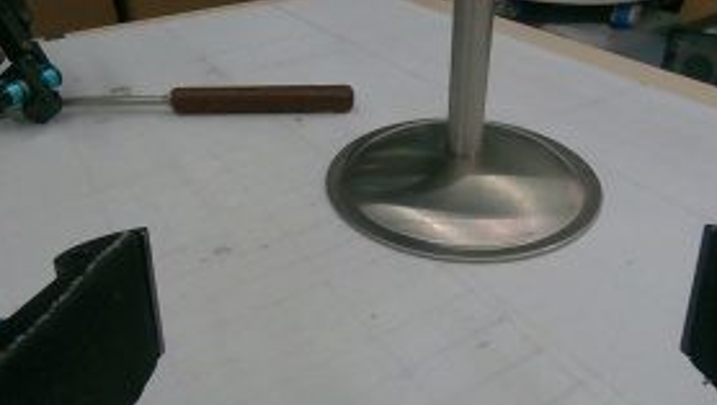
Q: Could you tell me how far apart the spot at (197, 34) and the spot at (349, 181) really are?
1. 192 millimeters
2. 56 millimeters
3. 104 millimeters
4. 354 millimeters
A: 4
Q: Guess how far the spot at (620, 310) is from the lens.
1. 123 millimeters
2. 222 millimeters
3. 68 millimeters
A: 2
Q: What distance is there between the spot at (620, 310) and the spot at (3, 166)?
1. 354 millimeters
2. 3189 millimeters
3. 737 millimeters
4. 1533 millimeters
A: 1
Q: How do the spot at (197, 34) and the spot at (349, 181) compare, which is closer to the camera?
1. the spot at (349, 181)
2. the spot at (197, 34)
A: 1
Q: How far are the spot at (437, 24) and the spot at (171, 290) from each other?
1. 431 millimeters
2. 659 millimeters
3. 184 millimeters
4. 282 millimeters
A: 1
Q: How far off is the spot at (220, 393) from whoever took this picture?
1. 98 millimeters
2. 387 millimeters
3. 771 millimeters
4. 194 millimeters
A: 4
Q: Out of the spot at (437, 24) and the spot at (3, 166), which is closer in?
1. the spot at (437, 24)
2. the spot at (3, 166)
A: 2
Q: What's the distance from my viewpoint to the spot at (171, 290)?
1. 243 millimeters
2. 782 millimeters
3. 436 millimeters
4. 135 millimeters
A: 1
